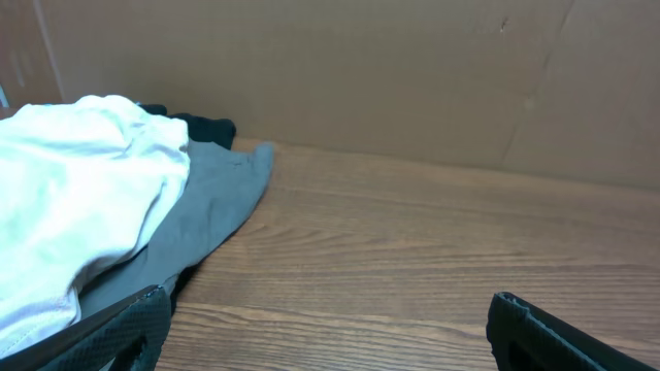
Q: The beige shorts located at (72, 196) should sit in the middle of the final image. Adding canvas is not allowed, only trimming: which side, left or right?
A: right
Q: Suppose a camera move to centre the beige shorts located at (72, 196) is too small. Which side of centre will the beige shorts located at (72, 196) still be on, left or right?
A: left
